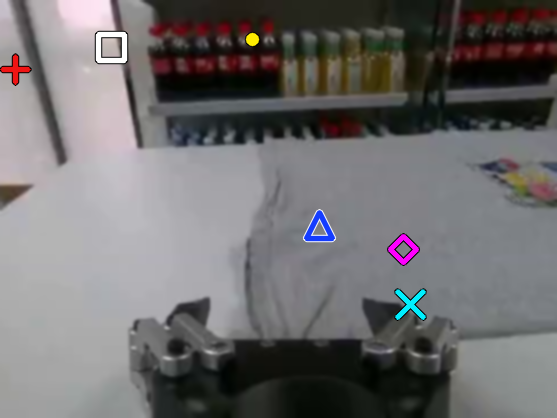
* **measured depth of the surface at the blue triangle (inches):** 13.9
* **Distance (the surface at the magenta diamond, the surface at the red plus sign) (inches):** 83.3
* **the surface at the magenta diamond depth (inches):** 12.3
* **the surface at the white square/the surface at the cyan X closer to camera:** surface at the cyan X
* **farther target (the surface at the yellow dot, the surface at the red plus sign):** surface at the red plus sign
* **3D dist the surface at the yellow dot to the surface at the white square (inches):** 35.5
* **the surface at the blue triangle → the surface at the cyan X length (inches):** 4.8
